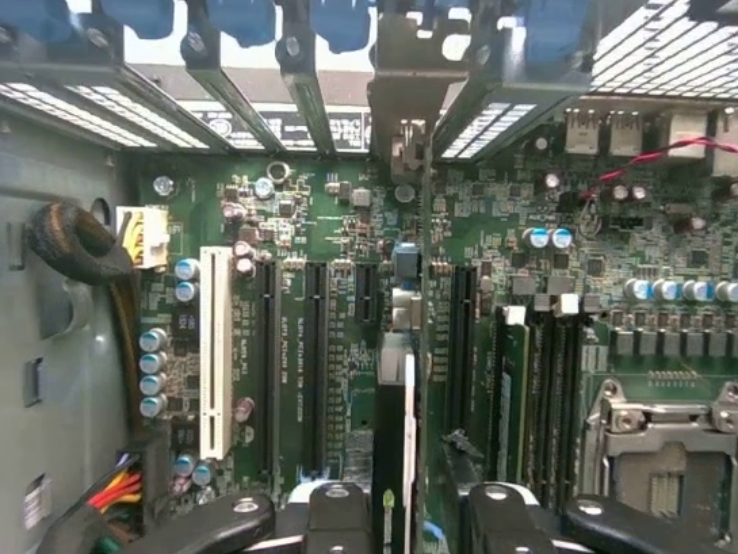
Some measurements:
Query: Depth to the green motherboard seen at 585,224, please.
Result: 22.5 centimetres
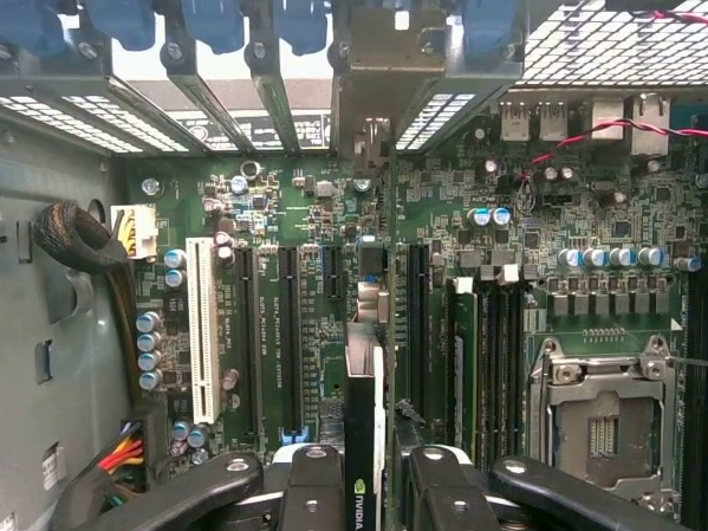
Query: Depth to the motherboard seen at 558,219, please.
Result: 23.0 centimetres
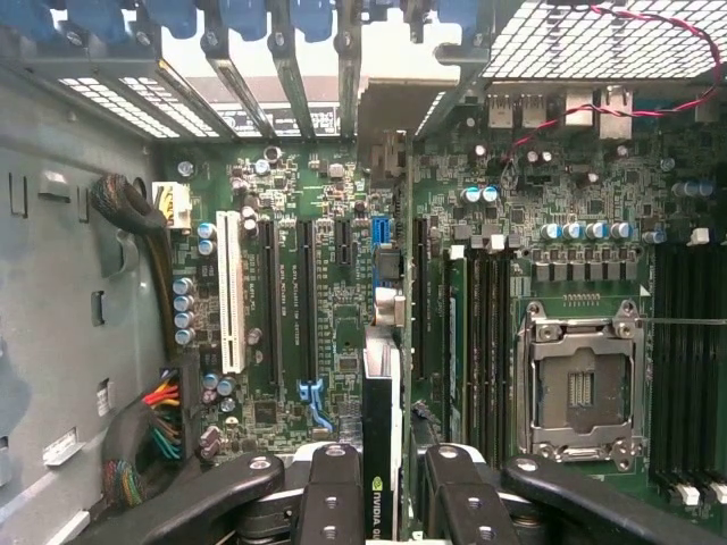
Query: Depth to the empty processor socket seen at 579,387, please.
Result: 25.8 centimetres
